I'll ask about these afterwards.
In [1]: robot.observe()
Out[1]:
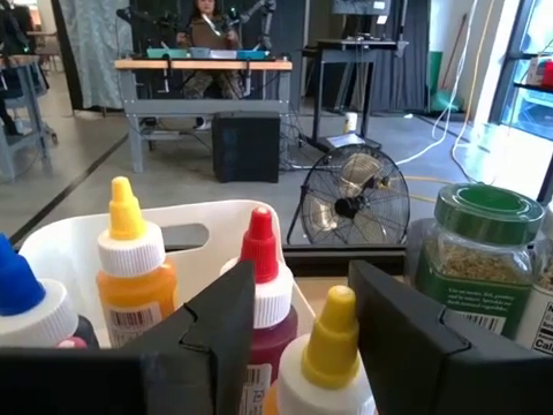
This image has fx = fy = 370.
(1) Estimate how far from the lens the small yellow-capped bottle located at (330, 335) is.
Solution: Approximately 8.9 centimetres.
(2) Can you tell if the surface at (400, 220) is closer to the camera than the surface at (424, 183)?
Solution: Yep
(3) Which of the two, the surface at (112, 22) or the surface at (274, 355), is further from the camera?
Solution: The surface at (112, 22).
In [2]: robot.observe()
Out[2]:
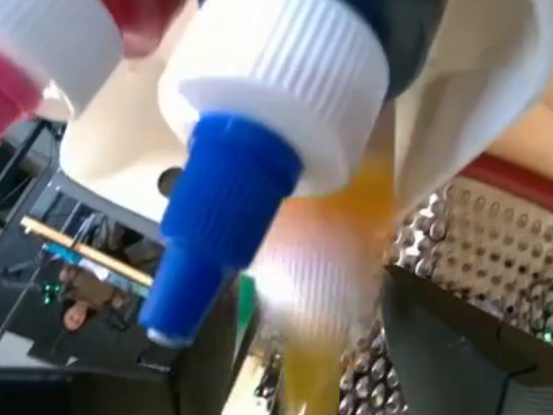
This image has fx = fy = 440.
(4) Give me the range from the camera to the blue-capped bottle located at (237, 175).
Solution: I'd say 4.7 centimetres.
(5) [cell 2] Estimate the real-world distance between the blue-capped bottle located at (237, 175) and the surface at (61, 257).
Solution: approx 318.8 centimetres
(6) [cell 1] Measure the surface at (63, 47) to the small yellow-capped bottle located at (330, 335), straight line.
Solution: That's roughly 548.7 centimetres.
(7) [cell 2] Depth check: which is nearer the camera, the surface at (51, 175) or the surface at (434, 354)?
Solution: It looks like the surface at (434, 354) is nearer.
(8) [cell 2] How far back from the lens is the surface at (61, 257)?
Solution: About 287.7 centimetres from the camera.
